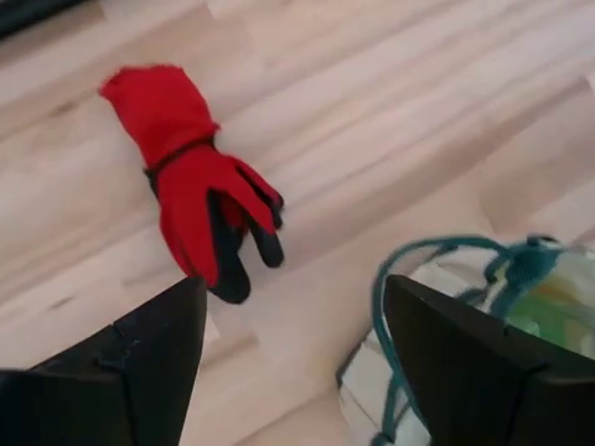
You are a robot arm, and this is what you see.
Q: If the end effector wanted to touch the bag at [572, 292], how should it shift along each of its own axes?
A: right by 0.203 m, down by 0.081 m, forward by 0.147 m
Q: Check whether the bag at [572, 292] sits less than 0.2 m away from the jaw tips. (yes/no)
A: no
